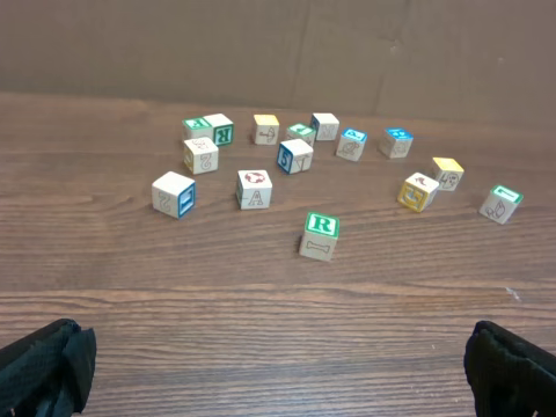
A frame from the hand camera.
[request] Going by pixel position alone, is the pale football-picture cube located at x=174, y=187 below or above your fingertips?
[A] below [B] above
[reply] [B]
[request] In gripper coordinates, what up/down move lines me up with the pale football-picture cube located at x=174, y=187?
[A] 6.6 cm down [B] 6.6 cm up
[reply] [A]
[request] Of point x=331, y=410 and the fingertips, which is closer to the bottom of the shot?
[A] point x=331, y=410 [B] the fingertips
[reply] [A]
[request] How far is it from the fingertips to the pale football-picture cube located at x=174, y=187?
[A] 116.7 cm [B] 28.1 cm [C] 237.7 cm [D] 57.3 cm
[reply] [B]
